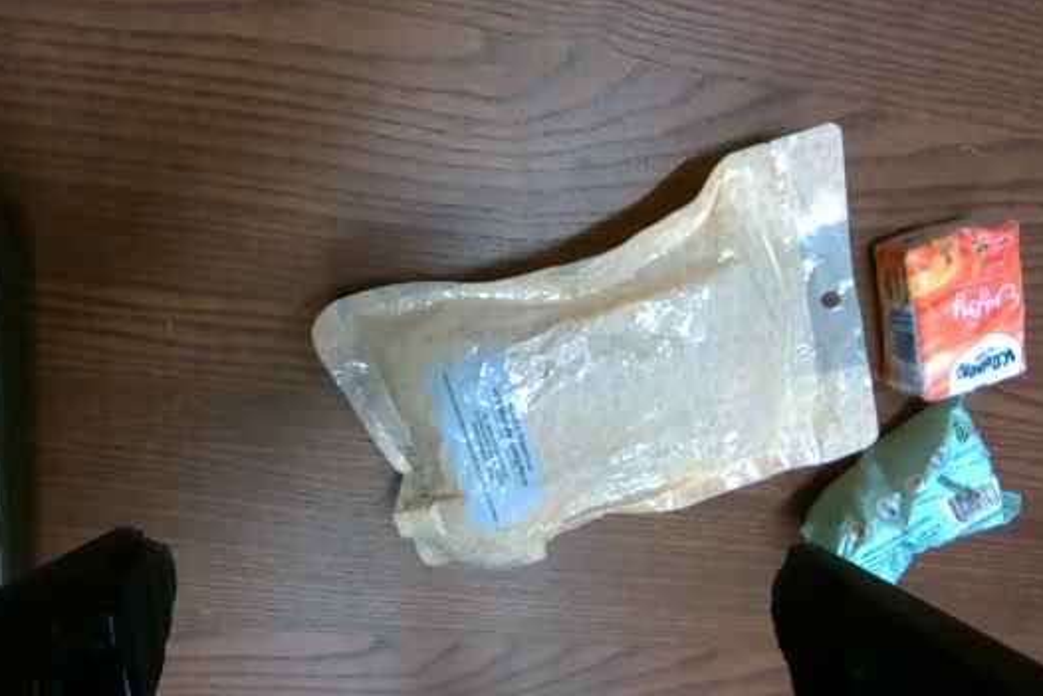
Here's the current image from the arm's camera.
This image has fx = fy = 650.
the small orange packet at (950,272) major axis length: 8 centimetres.
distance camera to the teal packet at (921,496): 30 centimetres.
